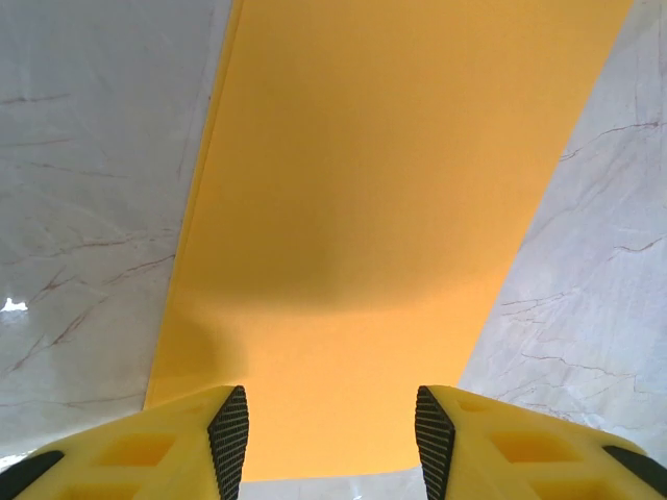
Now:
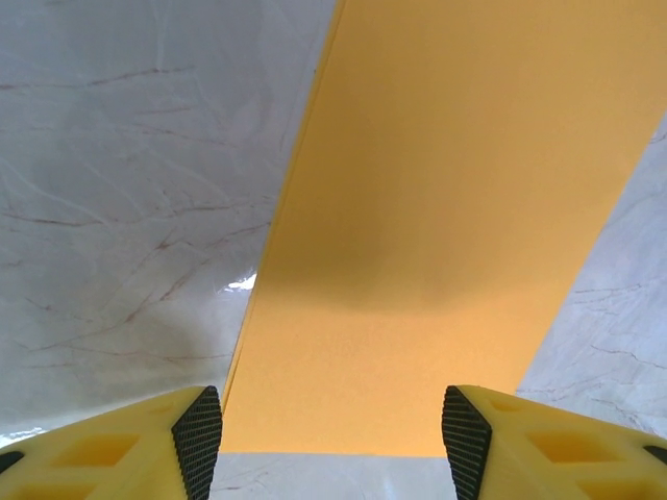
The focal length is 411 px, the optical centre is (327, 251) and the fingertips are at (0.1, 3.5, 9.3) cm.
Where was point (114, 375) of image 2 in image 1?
[3, 428]
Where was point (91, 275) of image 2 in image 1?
out of view
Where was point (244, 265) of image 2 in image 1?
[148, 300]
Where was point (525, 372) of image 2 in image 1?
[459, 382]
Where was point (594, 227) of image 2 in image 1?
[515, 242]
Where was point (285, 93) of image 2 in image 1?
[177, 121]
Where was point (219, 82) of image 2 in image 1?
[100, 111]
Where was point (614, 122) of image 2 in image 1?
[526, 141]
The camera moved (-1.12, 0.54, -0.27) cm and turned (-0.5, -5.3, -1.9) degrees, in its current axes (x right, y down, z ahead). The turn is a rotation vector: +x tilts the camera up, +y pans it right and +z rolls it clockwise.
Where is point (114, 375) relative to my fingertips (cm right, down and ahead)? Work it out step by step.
Same point in image 1: (3, 428)
Lens distortion: small
Corrected for the turn = (3, 428) rotated by (0.5, 5.3, 1.9) degrees = (56, 403)
Parallax in x = 56 − 114 = -58 px
Pixels from centre = 56 − 327 = -271 px
Depth = (focal length × move right − pixels from centre × move ahead) ÷ parallax = (411 × (-1.12) − (-271) × (-0.27)) ÷ (-58) = (-460.32 − 73.17) ÷ (-58) = -533.49 ÷ (-58) = 9.2 cm
Right of the camera = (x − centre x) × depth ÷ focal length = (114 − 327) × 9.2 ÷ 411 = -4.8 cm
Down from the camera = (y − centre y) × depth ÷ focal length = (375 − 251) × 9.2 ÷ 411 = 2.8 cm
Offset = (right, down, depth) − fingertips = (-4.8, 2.8, 9.2) − (0.1, 3.5, 9.3) = (-4.9, -0.7, -0.1) cm
Between the fingers? maybe
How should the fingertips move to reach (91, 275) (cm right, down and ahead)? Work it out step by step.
Same point in image 1: out of view, so can't triangulate
Depth ≈ 8.1 cm
Right of the camera = (x − centre x) × depth ÷ focal length = (91 − 327) × 8.1 ÷ 411 = -4.7 cm
Down from the camera = (y − centre y) × depth ÷ focal length = (275 − 251) × 8.1 ÷ 411 = 0.5 cm
Offset = (right, down, depth) − fingertips = (-4.7, 0.5, 8.1) − (0.1, 3.5, 9.3) = (-4.8, -3.0, -1.2) cm
Between the fingers? no
